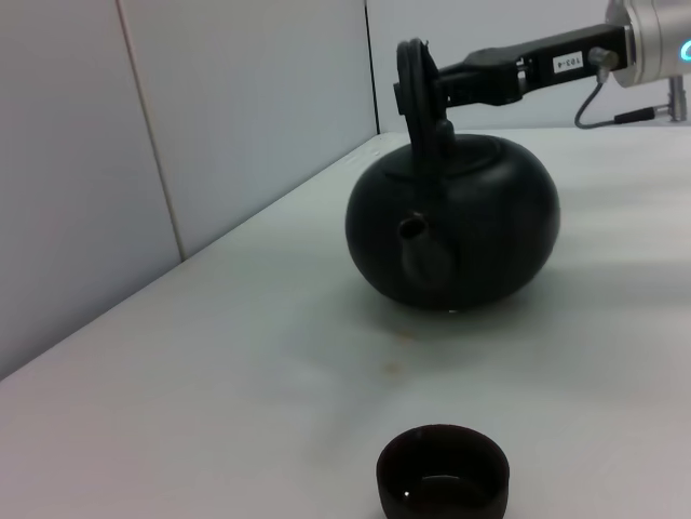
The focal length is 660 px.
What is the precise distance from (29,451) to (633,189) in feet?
1.61

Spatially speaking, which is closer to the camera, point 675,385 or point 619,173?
point 675,385

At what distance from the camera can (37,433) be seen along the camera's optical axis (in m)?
0.36

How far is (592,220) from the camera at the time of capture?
517 mm

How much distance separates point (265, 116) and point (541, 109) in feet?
1.11

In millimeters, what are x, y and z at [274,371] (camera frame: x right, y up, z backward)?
(-37, -64, -385)

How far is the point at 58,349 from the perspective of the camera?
17.59 inches

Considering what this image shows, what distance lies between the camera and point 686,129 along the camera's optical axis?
27.27 inches

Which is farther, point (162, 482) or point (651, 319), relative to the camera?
point (651, 319)

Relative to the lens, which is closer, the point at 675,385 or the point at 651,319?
the point at 675,385

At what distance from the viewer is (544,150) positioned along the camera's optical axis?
69.6cm

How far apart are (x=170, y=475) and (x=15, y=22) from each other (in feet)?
0.96

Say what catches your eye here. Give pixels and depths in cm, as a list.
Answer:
- teapot (454, 221): 36.2 cm
- teacup (444, 473): 28.2 cm
- handle (422, 108): 36.3 cm
- panelled wall (195, 120): 56.0 cm

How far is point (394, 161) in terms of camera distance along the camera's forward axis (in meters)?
0.39

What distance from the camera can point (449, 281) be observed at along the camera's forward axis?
1.219ft

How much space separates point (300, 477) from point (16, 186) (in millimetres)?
268

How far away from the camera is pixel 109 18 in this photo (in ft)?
1.55

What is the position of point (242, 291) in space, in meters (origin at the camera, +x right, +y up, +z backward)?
(-0.071, -0.022, -0.490)
